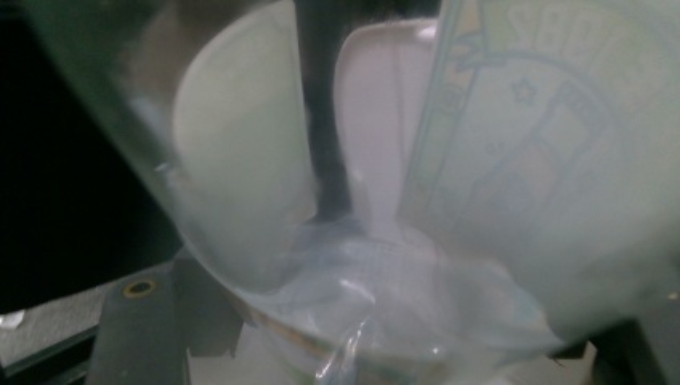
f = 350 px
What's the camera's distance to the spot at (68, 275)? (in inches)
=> approx. 46.0 in
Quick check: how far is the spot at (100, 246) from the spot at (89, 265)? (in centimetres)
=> approx. 8.6 cm
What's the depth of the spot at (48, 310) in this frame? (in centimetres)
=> approx. 134.8 cm
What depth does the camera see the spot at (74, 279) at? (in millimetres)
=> approx. 1185 mm
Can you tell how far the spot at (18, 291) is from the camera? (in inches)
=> approx. 44.3 in
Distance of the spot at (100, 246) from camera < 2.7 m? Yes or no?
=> yes
